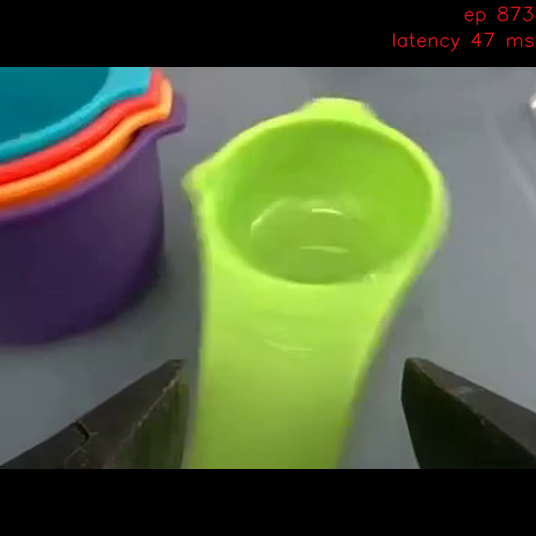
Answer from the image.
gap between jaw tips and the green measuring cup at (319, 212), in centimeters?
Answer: 7.3
